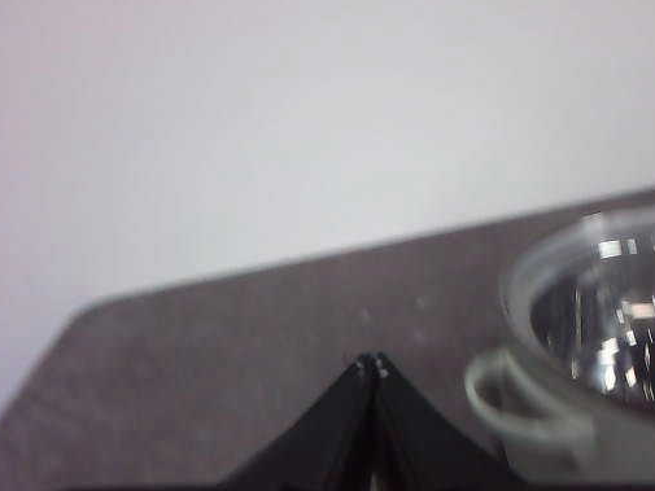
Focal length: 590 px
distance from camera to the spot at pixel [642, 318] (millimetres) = 398
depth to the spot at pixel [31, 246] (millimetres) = 808
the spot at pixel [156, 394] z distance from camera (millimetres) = 588
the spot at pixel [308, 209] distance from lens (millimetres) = 829
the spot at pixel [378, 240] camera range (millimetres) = 849
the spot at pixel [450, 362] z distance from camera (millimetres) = 535
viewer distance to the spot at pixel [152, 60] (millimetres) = 743
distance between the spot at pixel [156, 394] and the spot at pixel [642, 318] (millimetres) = 441
